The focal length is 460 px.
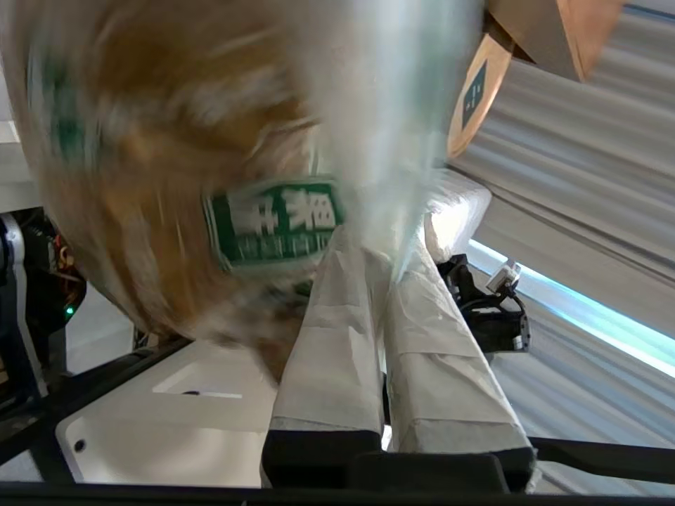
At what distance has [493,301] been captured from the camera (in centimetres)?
72.7

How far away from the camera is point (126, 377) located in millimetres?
526

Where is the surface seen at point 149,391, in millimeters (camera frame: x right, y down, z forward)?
(-211, 156, 506)

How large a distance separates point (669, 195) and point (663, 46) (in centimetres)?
61.1

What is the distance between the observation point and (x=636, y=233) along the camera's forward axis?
2.05m

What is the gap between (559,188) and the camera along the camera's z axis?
2205 mm

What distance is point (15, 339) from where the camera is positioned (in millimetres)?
746

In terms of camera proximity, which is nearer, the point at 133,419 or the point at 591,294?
the point at 133,419

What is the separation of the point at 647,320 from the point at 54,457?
2358mm

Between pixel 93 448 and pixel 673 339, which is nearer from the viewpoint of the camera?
pixel 93 448

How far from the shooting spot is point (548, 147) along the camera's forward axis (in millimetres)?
2200

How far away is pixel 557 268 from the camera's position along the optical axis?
7.451ft

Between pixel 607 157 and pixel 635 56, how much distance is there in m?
0.42

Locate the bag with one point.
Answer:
(163, 175)

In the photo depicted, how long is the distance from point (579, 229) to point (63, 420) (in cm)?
224.7

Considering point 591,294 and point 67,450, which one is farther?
point 591,294

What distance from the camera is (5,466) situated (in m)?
0.47

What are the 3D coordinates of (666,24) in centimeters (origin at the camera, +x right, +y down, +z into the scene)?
(133.1, -92.5, 185.7)
